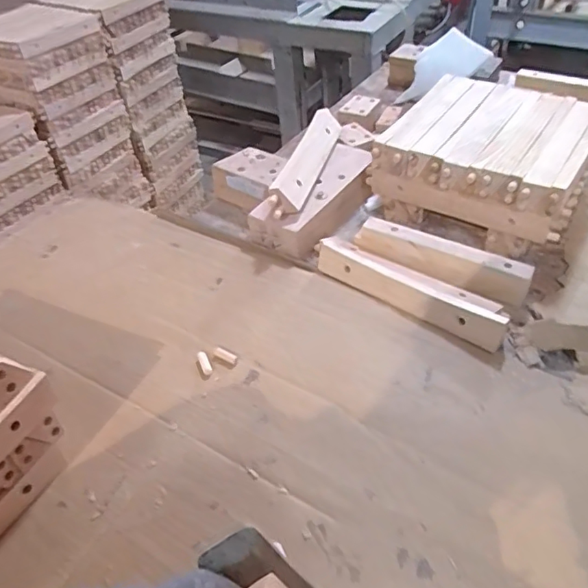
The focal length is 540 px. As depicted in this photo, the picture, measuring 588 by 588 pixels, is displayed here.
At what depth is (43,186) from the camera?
1456 millimetres

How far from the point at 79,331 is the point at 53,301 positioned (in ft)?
0.288

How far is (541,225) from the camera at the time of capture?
2.228 ft

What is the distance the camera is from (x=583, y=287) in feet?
2.282

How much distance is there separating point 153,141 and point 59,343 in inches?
48.83

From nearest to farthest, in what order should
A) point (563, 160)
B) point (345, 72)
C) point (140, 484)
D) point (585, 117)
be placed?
point (140, 484) < point (563, 160) < point (585, 117) < point (345, 72)

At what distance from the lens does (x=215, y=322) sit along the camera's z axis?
68.8 centimetres

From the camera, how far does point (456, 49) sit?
1.027 meters

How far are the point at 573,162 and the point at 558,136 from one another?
6.9cm

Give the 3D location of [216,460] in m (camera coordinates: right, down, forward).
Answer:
(-0.079, 0.169, 0.551)

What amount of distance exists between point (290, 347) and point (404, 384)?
14.0 centimetres

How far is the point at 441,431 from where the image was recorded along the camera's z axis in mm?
561

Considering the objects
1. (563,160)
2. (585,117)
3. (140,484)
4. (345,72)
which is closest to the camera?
(140,484)

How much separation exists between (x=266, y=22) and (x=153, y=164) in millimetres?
626

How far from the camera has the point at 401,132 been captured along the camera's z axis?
0.771 meters

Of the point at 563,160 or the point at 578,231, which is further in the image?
the point at 578,231

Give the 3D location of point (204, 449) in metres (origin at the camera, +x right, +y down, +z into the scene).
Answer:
(-0.092, 0.160, 0.560)

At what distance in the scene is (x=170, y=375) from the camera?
0.628 m

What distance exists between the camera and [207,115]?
93.92 inches

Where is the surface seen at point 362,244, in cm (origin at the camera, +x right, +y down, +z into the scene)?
(9.5, -6.8, 74.9)

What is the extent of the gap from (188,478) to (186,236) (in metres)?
0.386

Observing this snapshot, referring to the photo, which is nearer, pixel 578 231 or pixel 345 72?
pixel 578 231

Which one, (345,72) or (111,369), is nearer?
(111,369)
